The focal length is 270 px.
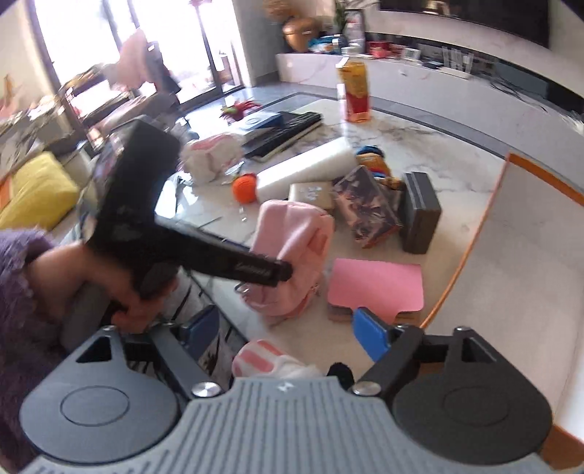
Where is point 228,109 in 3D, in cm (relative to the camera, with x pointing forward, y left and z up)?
(72.6, 17.6, 40.5)

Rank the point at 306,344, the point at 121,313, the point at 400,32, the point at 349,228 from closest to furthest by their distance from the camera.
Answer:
the point at 121,313
the point at 306,344
the point at 349,228
the point at 400,32

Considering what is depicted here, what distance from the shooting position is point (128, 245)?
13.8 cm

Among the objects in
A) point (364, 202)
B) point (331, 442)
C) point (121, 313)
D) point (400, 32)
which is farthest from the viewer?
point (400, 32)

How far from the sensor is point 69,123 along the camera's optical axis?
1.19 meters

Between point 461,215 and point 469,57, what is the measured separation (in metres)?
1.60

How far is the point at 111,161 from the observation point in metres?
0.12

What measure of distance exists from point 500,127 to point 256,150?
1506 mm

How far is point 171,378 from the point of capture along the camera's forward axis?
0.06 m

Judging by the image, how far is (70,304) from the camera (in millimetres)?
136

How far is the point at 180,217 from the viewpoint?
437 mm

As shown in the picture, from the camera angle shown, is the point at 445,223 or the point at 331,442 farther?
the point at 445,223

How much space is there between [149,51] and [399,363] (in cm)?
160.8

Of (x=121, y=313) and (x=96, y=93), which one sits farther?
(x=96, y=93)

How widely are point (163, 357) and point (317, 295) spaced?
24.1 centimetres

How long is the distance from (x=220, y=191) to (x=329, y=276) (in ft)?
0.85

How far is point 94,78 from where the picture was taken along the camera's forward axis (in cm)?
123.6

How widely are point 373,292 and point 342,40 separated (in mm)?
2119

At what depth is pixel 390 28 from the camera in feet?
4.60

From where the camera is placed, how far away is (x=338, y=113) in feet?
2.04

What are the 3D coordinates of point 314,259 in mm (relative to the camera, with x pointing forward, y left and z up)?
(268, -26, -13)

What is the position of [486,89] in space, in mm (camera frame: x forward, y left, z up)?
(1035, -1110, 874)

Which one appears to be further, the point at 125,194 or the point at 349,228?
the point at 349,228
